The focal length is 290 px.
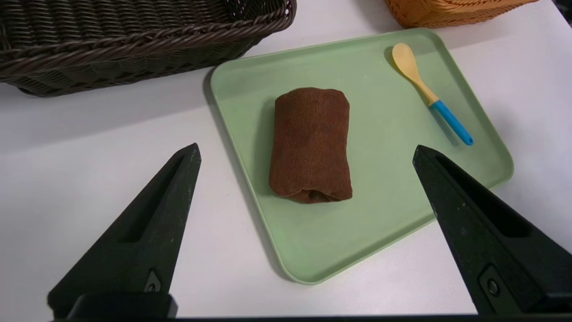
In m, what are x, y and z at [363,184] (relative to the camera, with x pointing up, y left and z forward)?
(-0.026, -0.094, 0.350)

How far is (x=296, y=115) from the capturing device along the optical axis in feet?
0.964

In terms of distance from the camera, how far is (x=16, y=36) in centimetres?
28.5

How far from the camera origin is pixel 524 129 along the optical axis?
0.466m

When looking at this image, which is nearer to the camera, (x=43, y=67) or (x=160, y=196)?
(x=160, y=196)

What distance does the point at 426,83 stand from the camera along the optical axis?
435 mm

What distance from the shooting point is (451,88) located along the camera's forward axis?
44.6cm

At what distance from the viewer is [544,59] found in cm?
54.5

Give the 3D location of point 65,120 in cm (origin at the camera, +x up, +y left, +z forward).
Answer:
(4.3, 21.9, 28.4)

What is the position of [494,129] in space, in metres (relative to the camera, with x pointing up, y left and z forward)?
(0.051, -0.312, 0.426)

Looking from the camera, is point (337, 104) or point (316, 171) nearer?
point (316, 171)

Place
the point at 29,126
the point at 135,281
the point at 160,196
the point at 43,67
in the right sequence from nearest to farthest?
the point at 135,281 → the point at 160,196 → the point at 43,67 → the point at 29,126

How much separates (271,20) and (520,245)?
26.4cm

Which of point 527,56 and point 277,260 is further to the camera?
point 527,56

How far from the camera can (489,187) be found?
1.321 feet

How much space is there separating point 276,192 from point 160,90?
6.84 inches

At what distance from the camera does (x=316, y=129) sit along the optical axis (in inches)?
11.11

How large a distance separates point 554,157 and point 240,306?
535mm

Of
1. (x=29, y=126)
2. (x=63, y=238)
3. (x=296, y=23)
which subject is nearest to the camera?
(x=63, y=238)

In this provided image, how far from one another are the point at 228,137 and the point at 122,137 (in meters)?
0.108

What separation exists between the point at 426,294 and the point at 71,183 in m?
0.390

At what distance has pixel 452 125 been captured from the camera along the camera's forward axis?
1.308 ft

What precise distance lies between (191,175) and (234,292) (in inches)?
8.03
